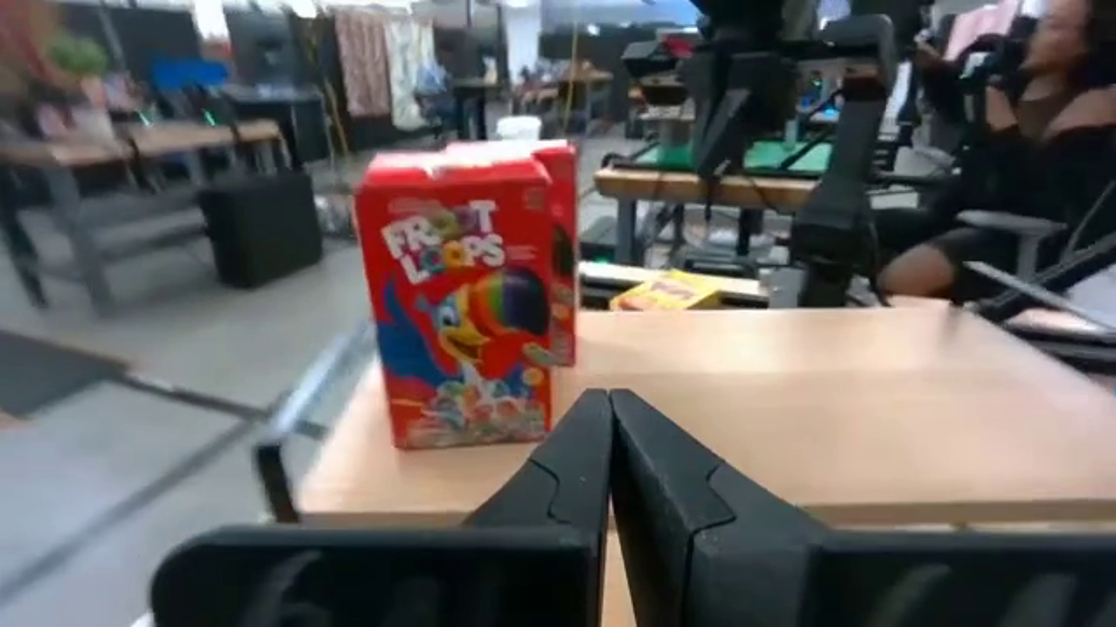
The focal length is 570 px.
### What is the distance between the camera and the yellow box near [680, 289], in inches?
29.4 in

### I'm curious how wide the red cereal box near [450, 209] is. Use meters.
0.069 m

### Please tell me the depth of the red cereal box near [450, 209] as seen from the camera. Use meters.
0.210 m

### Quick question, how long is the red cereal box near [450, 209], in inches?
4.8 in

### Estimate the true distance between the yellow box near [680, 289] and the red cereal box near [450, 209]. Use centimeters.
57.2 cm

